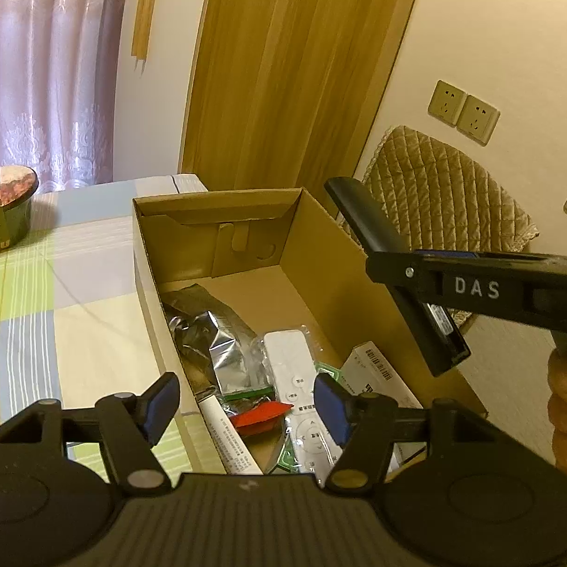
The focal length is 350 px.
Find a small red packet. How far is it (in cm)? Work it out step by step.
Location: (259, 420)
Edge pixels: (236, 430), (290, 404)
Apparent span = √((290 − 236)² + (430 − 404)²) = 60 px
Real span ≈ 4.6 cm
Depth = focal length × real span / apparent span = 350 × 4.6 / 60 = 26.8 cm
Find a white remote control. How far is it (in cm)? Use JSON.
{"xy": [288, 352], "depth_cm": 30.5}
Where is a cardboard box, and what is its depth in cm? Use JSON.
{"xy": [269, 253], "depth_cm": 44.8}
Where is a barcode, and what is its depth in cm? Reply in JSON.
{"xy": [376, 360], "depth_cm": 31.0}
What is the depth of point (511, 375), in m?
0.60
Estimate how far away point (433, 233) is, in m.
0.65
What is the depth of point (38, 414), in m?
0.08
